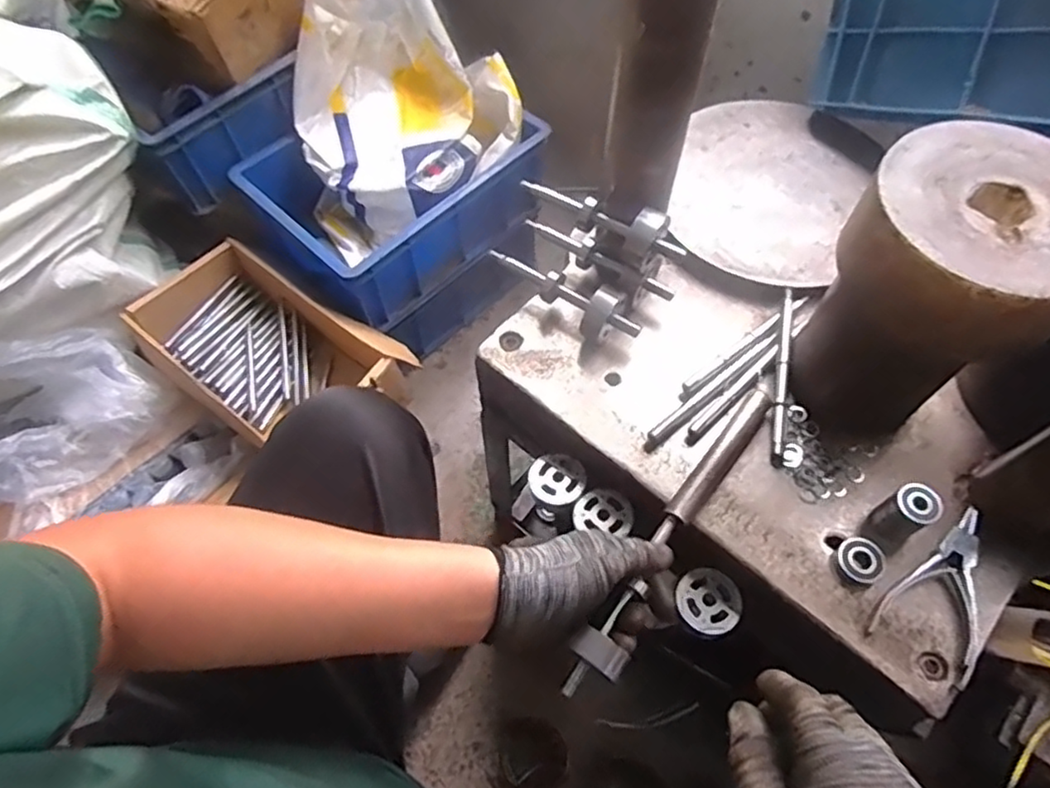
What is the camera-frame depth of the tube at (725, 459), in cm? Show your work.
Edge pixels: (772, 384), (675, 517)
Actual size across the line of sight: about 13.7 cm
Size in the image = sqrt((772 - 675)^2 + (517 - 384)^2) = 165 px
Focal length: about 660 px
Depth = focal length * actual size / size in the image = 660 * 13.7 / 165 = 54.8 cm
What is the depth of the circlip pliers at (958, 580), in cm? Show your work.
Edge pixels: (964, 511), (963, 689)
Actual size across the line of sight: about 13.5 cm
Size in the image = sqrt((964 - 963)^2 + (689 - 511)^2) = 178 px
Depth = focal length * actual size / size in the image = 660 * 13.5 / 178 = 50.1 cm
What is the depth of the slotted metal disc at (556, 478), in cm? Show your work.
Edge pixels: (526, 480), (586, 480)
Actual size across the line of sight: about 5.5 cm
Size in the image = 586 - 526 = 60 px
Depth = focal length * actual size / size in the image = 660 * 5.5 / 60 = 60.5 cm
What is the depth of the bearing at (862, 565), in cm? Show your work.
Edge pixels: (833, 561), (885, 561)
Actual size across the line of sight: about 4.0 cm
Size in the image = 885 - 833 = 52 px
Depth = focal length * actual size / size in the image = 660 * 4.0 / 52 = 50.8 cm
